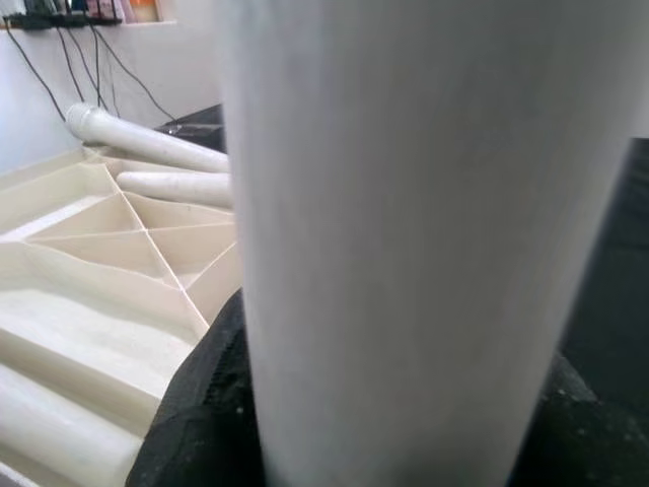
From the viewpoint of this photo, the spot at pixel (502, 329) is 51 mm away.
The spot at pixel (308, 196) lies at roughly 46 mm from the camera.
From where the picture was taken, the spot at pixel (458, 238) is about 45 mm away.
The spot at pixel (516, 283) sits 49 mm from the camera.
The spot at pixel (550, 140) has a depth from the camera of 42 mm.
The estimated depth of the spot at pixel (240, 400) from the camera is 60 mm.
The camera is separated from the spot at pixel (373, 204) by 44 mm.
